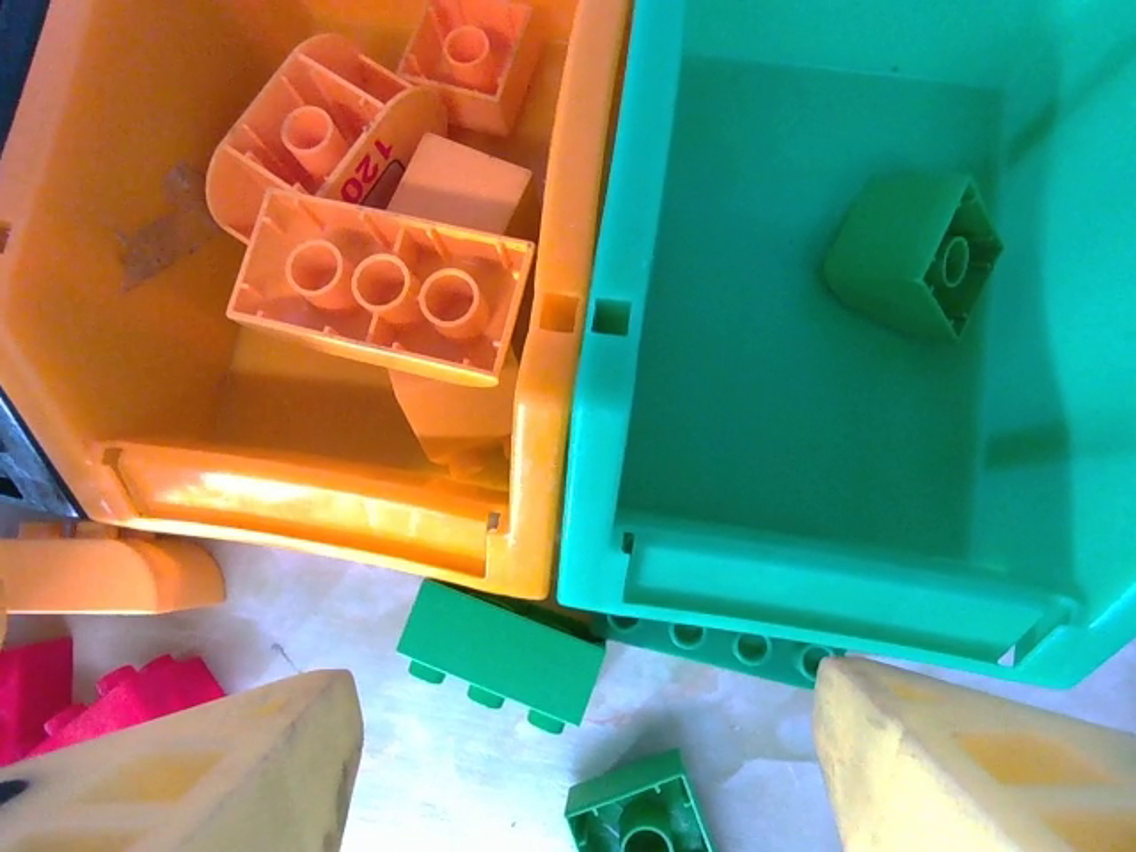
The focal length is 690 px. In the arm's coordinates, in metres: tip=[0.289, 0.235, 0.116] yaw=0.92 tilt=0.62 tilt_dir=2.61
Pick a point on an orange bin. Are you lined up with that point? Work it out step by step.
Orange bin: at (187, 421)
Spot straight below the gripper: (613, 629)
Offset right in the picture: about -0.118 m
Offset up in the picture: about 0.059 m
Picture right, in the arm's axes = (cos(yaw), sin(yaw)) = (cos(0.92), sin(0.92)) = (0.606, 0.796)
Picture up, in the arm's axes = (-sin(yaw), cos(yaw)) = (-0.796, 0.606)
Move = offset right * picture right + offset up * picture up = -0.118 * (0.606, 0.796) + 0.059 * (-0.796, 0.606) = (-0.118, -0.058) m
Goal = tip + move = (0.289, 0.235) + (-0.118, -0.058) = (0.171, 0.177) m
Distance to move = sqrt((-0.118)^2 + (-0.058)^2) = 0.131 m
Lined up (within 0.02 m)? 0.131 >= 0.02, so no
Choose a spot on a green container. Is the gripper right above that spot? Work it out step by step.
Green container: at (794, 469)
Spot straight below the gripper: (613, 629)
Offset right in the picture: about 0.052 m
Offset up in the picture: about 0.041 m
Picture right, in the arm's axes = (cos(yaw), sin(yaw)) = (cos(0.92), sin(0.92)) = (0.606, 0.796)
Picture up, in the arm's axes = (-sin(yaw), cos(yaw)) = (-0.796, 0.606)
Move = offset right * picture right + offset up * picture up = 0.052 * (0.606, 0.796) + 0.041 * (-0.796, 0.606) = (-0.001, 0.066) m
Goal = tip + move = (0.289, 0.235) + (-0.001, 0.066) = (0.288, 0.301) m
Distance to move = sqrt((-0.001)^2 + 0.066^2) = 0.066 m
Lined up (within 0.02 m)? 0.066 >= 0.02, so no
